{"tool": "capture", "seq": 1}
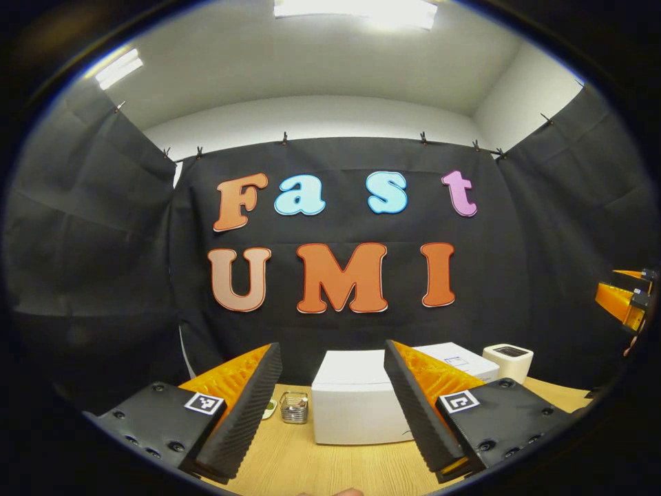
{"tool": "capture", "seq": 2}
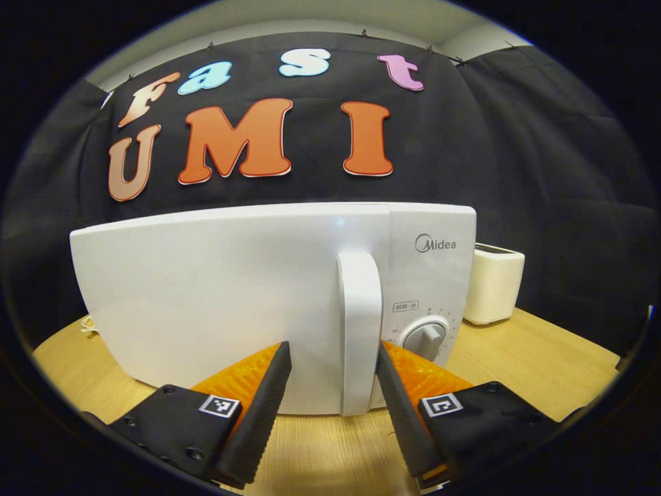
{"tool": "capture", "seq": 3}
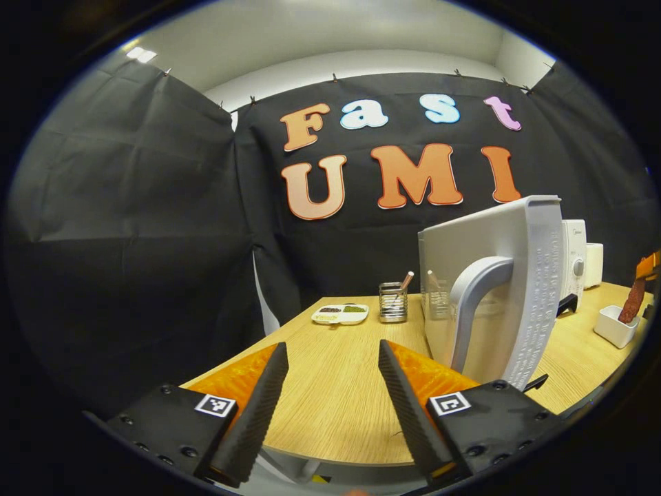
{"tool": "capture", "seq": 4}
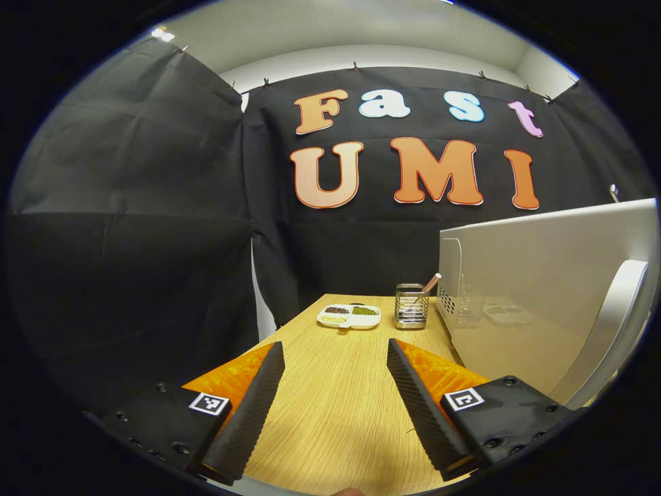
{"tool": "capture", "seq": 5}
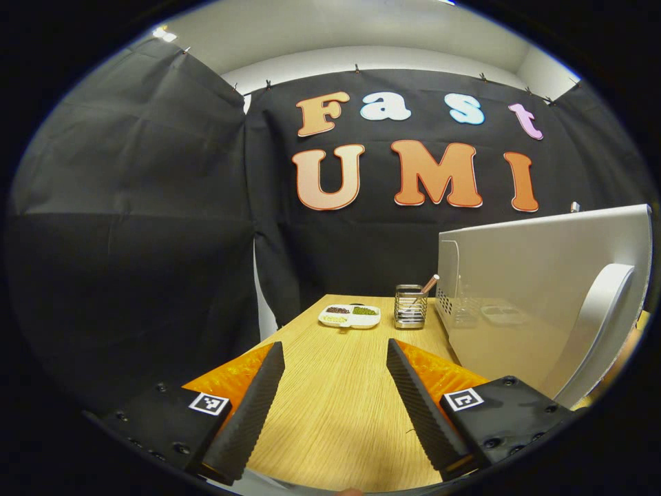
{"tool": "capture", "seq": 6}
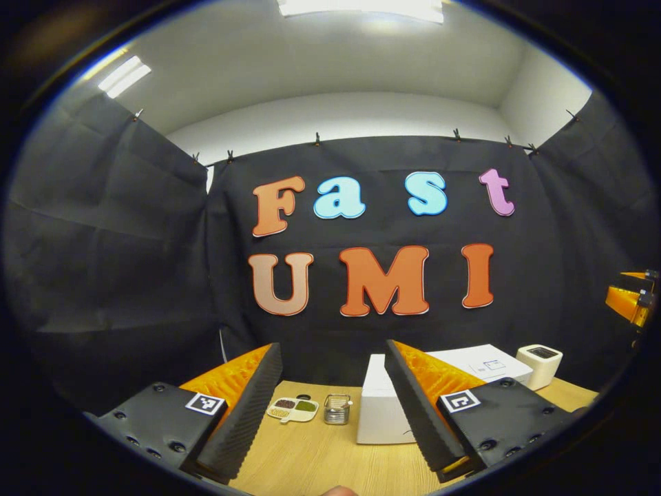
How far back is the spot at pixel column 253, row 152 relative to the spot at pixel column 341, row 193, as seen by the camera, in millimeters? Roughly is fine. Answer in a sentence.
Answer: Along the optical axis, the spot at pixel column 253, row 152 is offset behind the spot at pixel column 341, row 193 by 235 mm.
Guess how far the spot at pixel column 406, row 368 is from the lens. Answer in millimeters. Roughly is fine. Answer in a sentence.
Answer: Measured from the camera, the spot at pixel column 406, row 368 is 107 mm away.
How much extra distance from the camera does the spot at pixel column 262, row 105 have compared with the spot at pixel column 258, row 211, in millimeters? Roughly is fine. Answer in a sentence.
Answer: In this image, the spot at pixel column 262, row 105 is behind the spot at pixel column 258, row 211 by roughly 1227 mm.
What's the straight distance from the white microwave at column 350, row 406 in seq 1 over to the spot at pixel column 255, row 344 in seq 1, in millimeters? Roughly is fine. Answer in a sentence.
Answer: A string stretched from the white microwave at column 350, row 406 in seq 1 to the spot at pixel column 255, row 344 in seq 1 would measure 646 mm.
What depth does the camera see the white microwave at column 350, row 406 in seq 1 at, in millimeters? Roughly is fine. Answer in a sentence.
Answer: The distance between the camera and the white microwave at column 350, row 406 in seq 1 comes out to 335 mm.
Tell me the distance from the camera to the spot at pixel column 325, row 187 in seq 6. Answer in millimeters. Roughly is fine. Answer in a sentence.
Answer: From the lens, the spot at pixel column 325, row 187 in seq 6 is about 1023 mm away.
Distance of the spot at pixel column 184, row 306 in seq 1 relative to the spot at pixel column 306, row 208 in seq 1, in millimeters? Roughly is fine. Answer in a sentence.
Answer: The spot at pixel column 184, row 306 in seq 1 lies at a distance from the spot at pixel column 306, row 208 in seq 1 of about 817 mm.
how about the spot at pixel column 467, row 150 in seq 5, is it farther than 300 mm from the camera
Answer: Yes
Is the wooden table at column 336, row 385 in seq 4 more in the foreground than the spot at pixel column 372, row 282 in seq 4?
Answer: Yes
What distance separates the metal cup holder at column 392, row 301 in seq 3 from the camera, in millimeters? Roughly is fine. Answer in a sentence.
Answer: The distance between the camera and the metal cup holder at column 392, row 301 in seq 3 comes out to 581 mm.
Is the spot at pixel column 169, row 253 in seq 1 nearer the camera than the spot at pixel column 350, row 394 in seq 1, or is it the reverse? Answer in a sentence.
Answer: Measured from the camera, the closer of the spot at pixel column 169, row 253 in seq 1 and the spot at pixel column 350, row 394 in seq 1 is the spot at pixel column 350, row 394 in seq 1.
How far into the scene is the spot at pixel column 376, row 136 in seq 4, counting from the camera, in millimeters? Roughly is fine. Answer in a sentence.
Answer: The spot at pixel column 376, row 136 in seq 4 sits 820 mm from the camera.
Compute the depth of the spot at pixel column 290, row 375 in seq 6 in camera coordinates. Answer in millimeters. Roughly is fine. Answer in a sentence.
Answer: Relative to the camera, the spot at pixel column 290, row 375 in seq 6 sits at a depth of 913 mm.
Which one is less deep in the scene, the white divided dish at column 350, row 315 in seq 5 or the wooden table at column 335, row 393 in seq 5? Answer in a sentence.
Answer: Checking the white divided dish at column 350, row 315 in seq 5 against the wooden table at column 335, row 393 in seq 5, the one with less depth is the wooden table.
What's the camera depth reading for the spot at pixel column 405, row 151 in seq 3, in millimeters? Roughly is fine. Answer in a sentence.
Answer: The spot at pixel column 405, row 151 in seq 3 is at a depth of 857 mm.
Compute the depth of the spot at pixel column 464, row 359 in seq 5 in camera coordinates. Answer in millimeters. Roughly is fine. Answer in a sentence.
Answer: The spot at pixel column 464, row 359 in seq 5 has a depth from the camera of 263 mm.
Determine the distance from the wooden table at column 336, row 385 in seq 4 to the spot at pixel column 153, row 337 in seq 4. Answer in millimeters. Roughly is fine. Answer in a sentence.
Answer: The distance from the wooden table at column 336, row 385 in seq 4 to the spot at pixel column 153, row 337 in seq 4 is 586 mm.
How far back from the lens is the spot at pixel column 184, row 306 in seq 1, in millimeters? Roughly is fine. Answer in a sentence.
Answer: The estimated depth of the spot at pixel column 184, row 306 in seq 1 from the camera is 880 mm.
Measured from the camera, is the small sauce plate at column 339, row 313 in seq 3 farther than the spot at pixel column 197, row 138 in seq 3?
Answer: No
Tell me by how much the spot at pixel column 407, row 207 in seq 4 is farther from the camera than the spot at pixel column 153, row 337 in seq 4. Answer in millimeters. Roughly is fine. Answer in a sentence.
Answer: The spot at pixel column 407, row 207 in seq 4 is farther from the camera than the spot at pixel column 153, row 337 in seq 4 by 362 mm.
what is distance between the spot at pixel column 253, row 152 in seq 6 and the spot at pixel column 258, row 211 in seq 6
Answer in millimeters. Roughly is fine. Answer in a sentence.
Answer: Measured point to point, the spot at pixel column 253, row 152 in seq 6 and the spot at pixel column 258, row 211 in seq 6 are 538 mm apart.
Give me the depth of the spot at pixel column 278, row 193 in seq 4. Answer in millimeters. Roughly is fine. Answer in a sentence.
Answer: The spot at pixel column 278, row 193 in seq 4 lies at roughly 990 mm from the camera.
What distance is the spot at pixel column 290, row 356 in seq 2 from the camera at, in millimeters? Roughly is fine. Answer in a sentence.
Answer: The estimated depth of the spot at pixel column 290, row 356 in seq 2 from the camera is 138 mm.
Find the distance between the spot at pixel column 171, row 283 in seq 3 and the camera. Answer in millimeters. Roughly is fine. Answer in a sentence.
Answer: The distance from the camera to the spot at pixel column 171, row 283 in seq 3 is 600 mm.
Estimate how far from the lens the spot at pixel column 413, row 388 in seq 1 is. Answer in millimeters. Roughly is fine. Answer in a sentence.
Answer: The distance between the lens and the spot at pixel column 413, row 388 in seq 1 is 83 mm.
